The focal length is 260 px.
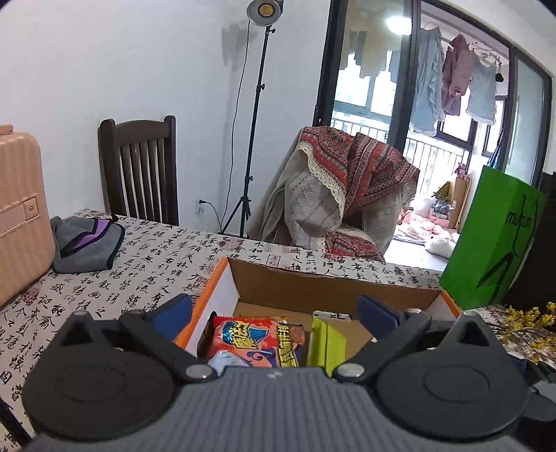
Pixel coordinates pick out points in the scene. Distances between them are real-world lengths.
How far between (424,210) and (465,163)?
1035 mm

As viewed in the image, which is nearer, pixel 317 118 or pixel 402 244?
pixel 317 118

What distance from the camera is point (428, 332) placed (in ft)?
0.262

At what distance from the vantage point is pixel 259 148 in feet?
5.200

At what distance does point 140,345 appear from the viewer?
2.76 inches

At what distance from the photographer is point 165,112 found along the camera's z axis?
0.914 metres

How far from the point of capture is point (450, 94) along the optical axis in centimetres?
200.2

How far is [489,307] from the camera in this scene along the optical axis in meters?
0.405

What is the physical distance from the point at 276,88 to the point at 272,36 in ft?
1.177

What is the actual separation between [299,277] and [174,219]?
0.857 m

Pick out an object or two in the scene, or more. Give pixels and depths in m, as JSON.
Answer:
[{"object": "cardboard box", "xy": [334, 296], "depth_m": 0.355}]

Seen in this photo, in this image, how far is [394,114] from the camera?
165.6cm

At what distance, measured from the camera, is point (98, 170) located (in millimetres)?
610

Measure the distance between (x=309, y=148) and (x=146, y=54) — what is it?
2.391ft

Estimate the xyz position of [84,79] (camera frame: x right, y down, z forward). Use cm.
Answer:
(-49.1, -39.1, 44.0)

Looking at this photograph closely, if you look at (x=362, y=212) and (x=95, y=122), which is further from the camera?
(x=362, y=212)

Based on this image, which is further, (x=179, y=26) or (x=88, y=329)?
(x=179, y=26)

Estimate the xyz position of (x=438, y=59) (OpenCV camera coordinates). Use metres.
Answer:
(1.575, -1.668, 1.730)
